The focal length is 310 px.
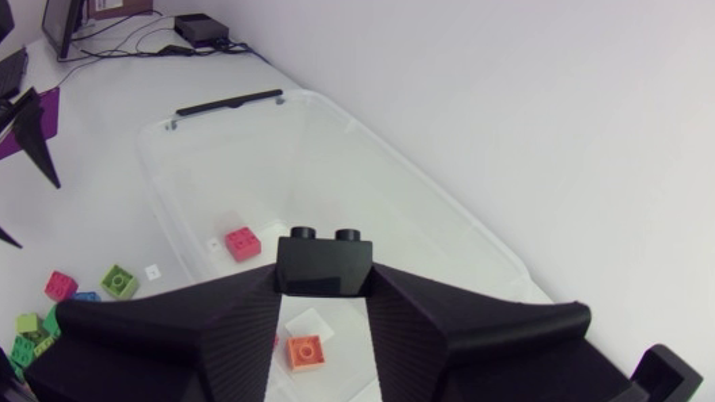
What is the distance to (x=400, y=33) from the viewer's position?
494 mm

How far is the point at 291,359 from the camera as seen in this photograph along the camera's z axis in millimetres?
259

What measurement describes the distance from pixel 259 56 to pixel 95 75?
47.4cm

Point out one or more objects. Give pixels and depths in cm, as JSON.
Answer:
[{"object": "black brick", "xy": [325, 255], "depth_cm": 9.9}]

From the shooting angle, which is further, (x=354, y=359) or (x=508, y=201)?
(x=508, y=201)

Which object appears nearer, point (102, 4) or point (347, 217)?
point (347, 217)

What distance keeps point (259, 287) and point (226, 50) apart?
0.874 metres

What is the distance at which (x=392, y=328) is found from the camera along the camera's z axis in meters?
0.073

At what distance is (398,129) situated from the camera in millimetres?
579

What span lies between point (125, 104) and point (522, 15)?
72.8 centimetres

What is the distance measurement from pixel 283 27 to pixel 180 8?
888mm

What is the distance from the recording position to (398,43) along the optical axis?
0.506m

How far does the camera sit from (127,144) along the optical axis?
0.403m

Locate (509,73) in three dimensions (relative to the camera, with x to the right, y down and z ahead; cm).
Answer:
(23.6, -18.8, 39.9)

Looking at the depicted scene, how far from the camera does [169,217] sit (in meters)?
0.153

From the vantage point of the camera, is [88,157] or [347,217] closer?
[347,217]

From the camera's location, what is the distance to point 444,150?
0.528m

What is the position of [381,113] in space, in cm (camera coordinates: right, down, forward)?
(4.9, -17.3, 59.1)
